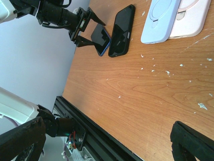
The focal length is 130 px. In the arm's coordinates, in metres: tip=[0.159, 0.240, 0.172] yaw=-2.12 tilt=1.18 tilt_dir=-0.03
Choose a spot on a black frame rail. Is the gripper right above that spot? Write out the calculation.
Black frame rail: at (100, 134)
Spot straight below the gripper: (196, 132)
Gap right in the picture ≈ -0.241 m
Gap up in the picture ≈ 0.009 m
Picture right, in the arm's axes = (cos(yaw), sin(yaw)) = (cos(-2.12), sin(-2.12)) = (-0.522, -0.853)
Picture up, in the arm's axes = (-sin(yaw), cos(yaw)) = (0.853, -0.522)
Move = gap right × picture right + gap up × picture up = -0.241 × (-0.522, -0.853) + 0.009 × (0.853, -0.522) = (0.133, 0.201) m
Goal = tip + move = (0.159, 0.240) + (0.133, 0.201) = (0.292, 0.441) m
Length of the move = √(0.133² + 0.201²) = 0.241 m
Lined up (within 0.02 m)? 0.241 ≥ 0.02, so no
